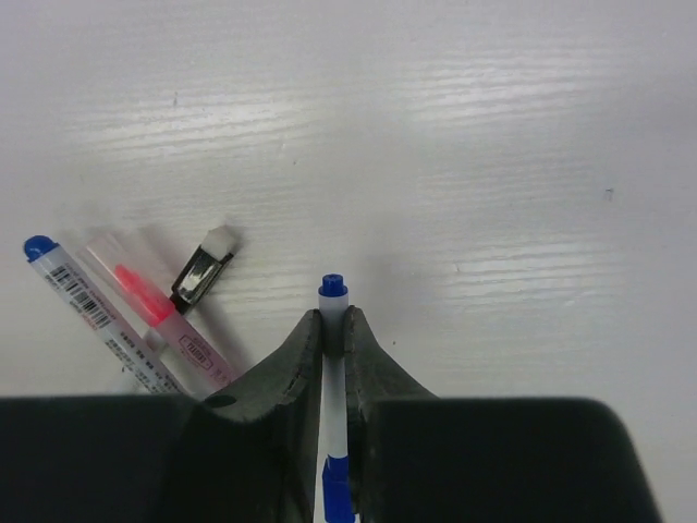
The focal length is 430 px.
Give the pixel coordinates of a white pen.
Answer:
(333, 371)

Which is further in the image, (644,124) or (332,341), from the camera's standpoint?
(644,124)

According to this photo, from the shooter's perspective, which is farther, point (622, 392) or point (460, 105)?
point (622, 392)

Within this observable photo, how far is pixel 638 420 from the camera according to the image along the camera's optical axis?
0.616ft

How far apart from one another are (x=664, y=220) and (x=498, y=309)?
0.071m

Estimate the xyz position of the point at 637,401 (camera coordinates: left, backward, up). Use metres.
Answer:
(-0.125, -0.185, -0.060)

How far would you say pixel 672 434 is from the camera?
189 millimetres

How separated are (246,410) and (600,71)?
161mm

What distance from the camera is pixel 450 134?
6.21 inches

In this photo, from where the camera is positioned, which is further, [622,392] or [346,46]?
[622,392]

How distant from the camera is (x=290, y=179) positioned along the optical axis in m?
0.165

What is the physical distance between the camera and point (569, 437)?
0.032 m

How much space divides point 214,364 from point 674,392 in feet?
0.643

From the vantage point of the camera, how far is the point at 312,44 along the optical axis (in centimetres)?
15.1

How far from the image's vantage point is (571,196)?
0.532 feet

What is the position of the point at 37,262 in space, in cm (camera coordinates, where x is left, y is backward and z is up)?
(11.2, -15.1, 0.1)

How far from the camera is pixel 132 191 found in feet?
0.556

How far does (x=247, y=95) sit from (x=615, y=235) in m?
0.150
